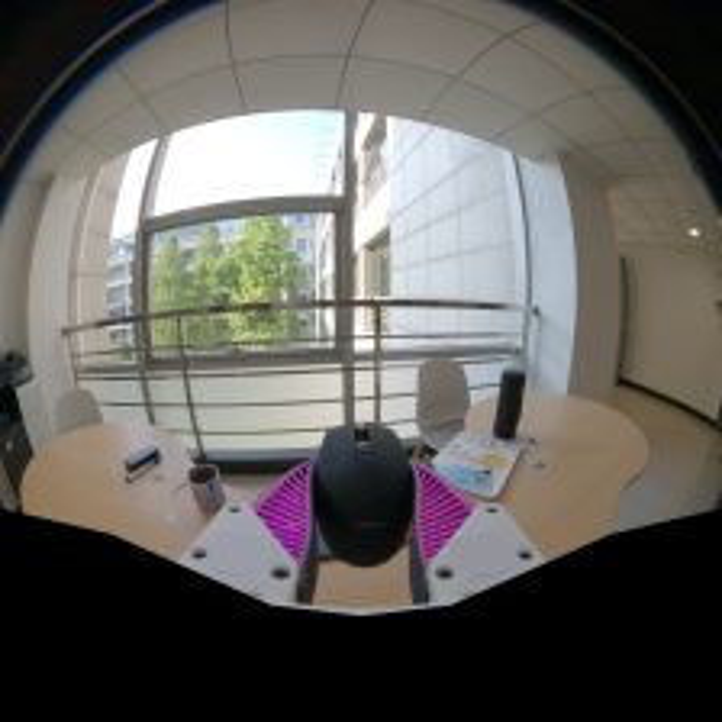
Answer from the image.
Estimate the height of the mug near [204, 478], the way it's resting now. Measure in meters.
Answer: 0.08 metres.
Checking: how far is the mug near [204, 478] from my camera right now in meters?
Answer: 0.49 metres.
